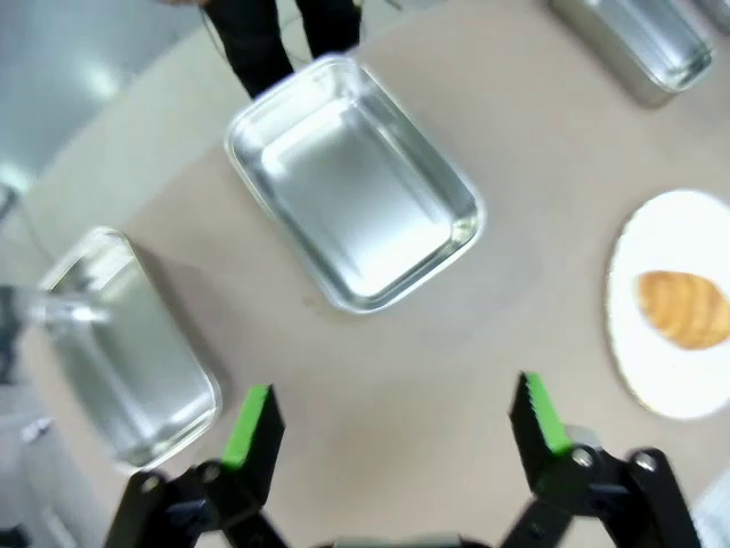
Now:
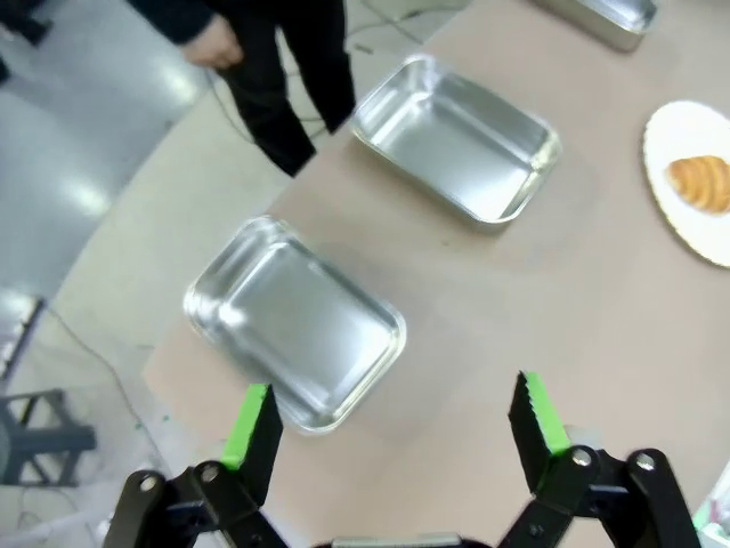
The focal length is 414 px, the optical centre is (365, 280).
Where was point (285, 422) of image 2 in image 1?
[119, 435]
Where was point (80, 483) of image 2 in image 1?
[15, 383]
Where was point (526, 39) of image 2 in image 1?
[518, 55]
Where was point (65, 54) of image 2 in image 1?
out of view
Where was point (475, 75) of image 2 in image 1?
[428, 90]
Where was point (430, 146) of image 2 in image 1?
[334, 174]
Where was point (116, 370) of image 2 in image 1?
hidden
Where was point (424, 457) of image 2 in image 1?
hidden
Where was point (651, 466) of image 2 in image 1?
on the gripper
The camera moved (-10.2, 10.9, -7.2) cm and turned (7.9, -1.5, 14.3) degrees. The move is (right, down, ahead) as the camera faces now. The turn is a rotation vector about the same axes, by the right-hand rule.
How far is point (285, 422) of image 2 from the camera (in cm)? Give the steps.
In image 1: (119, 435)
Lens distortion: too large to triangulate
Estimated depth: about 38.3 cm
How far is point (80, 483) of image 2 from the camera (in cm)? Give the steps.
In image 1: (15, 383)
Lens distortion: too large to triangulate
Estimated depth: about 126.2 cm
